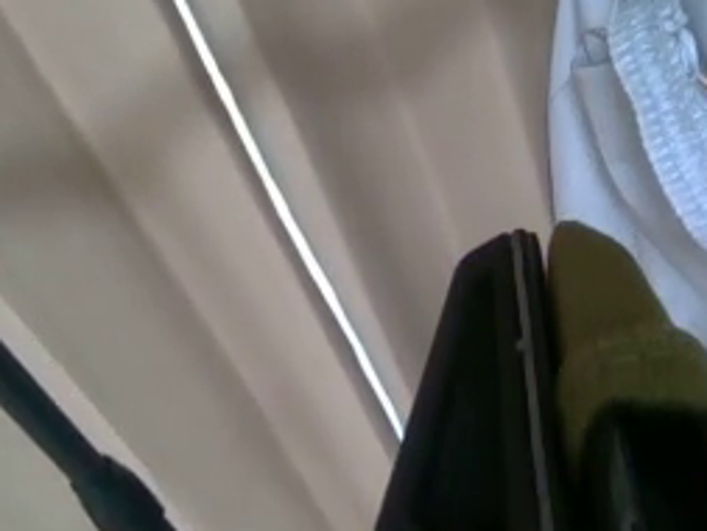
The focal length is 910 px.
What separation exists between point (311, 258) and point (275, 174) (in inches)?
3.16

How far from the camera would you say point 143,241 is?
653mm

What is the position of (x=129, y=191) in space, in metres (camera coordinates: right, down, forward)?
(-0.144, -0.049, 0.625)

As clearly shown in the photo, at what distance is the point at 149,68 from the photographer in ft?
1.881

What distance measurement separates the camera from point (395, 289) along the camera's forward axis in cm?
72.6

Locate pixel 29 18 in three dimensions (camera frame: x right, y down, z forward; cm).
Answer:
(-18.0, -14.0, 54.7)

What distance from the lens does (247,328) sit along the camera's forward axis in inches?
28.28

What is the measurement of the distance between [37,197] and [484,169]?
30.5cm

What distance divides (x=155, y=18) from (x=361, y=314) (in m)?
0.287

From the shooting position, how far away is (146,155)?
61.0cm

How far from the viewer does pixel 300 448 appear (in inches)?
32.37

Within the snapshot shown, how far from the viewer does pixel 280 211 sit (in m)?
0.658

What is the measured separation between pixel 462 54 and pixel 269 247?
0.641 feet

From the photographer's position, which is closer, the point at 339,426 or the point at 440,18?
the point at 440,18

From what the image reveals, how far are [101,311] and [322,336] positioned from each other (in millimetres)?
167

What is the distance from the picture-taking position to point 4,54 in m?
0.561

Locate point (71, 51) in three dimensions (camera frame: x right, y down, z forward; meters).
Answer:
(-0.162, -0.125, 0.562)

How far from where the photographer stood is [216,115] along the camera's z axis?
1.969 ft

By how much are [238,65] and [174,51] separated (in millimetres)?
39
